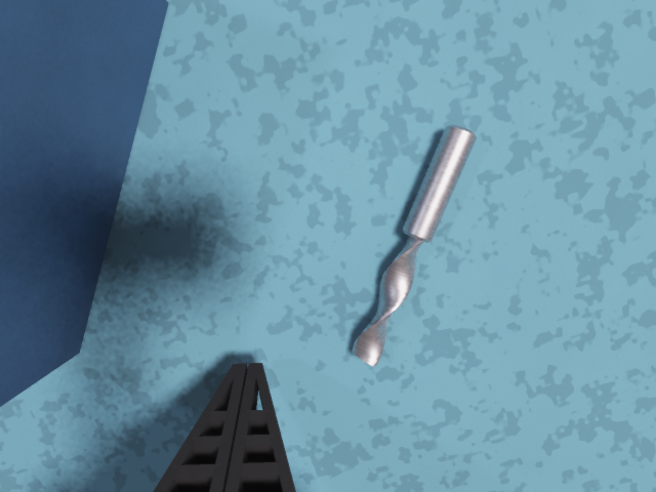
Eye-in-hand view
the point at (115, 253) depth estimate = 138 mm
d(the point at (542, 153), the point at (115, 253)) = 140 mm
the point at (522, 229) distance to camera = 135 mm
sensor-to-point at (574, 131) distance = 130 mm
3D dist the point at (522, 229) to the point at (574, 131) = 33 mm
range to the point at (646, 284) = 137 mm
